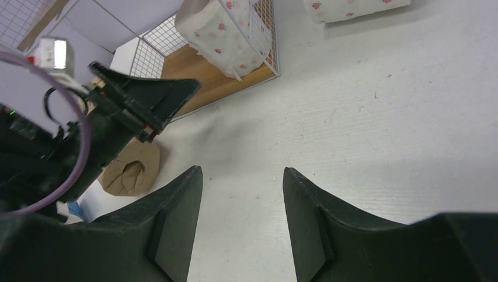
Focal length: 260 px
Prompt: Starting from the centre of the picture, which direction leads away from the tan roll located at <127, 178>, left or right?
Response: right

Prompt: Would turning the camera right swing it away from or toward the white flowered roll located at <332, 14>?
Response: toward

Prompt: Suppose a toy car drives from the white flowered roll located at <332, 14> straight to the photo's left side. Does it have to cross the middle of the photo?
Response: yes

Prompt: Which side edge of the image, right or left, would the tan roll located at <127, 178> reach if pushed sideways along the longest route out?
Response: right

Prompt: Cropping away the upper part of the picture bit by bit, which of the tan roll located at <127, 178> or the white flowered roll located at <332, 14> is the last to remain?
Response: the tan roll

